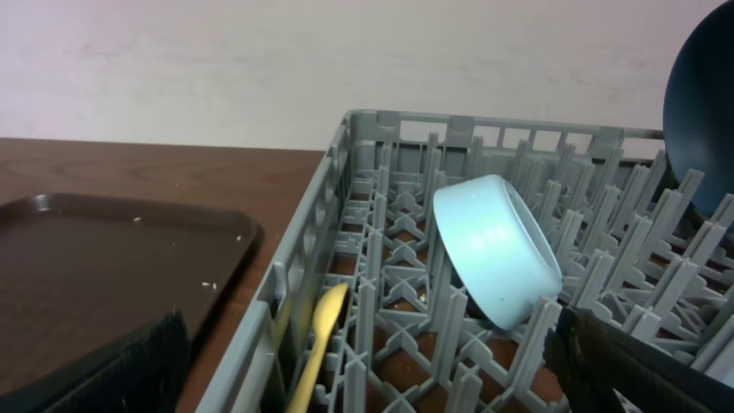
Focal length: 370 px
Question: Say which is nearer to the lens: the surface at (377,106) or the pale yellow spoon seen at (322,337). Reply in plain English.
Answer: Out of the surface at (377,106) and the pale yellow spoon seen at (322,337), closest to the camera is the pale yellow spoon seen at (322,337).

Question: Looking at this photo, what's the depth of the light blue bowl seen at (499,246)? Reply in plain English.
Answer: Measured from the camera, the light blue bowl seen at (499,246) is 23.8 centimeters away.

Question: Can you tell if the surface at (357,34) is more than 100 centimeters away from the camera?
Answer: No

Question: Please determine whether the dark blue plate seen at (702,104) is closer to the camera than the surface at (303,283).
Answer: No

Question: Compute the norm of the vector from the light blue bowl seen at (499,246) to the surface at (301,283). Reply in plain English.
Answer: Taking depth into account, the light blue bowl seen at (499,246) and the surface at (301,283) are 13.7 centimeters apart.

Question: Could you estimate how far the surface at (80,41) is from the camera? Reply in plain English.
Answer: The distance between the lens and the surface at (80,41) is 53.1 centimeters.

